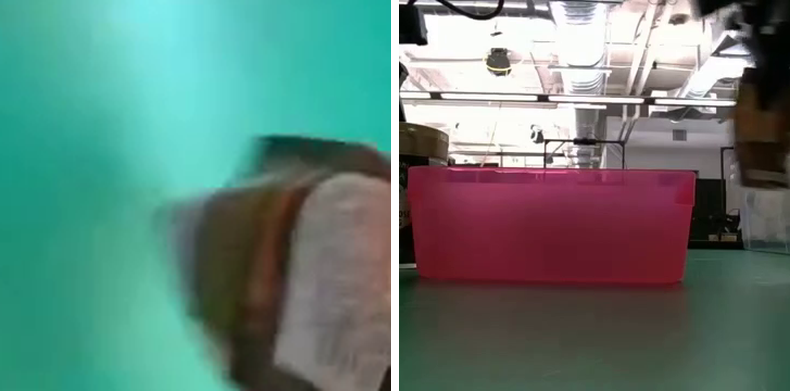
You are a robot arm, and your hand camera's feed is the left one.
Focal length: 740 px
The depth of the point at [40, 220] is 24.9 cm.
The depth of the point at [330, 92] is 26.6 cm.
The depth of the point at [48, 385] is 26.0 cm.
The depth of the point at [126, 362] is 26.5 cm.
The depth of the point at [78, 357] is 26.0 cm.
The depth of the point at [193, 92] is 25.2 cm.
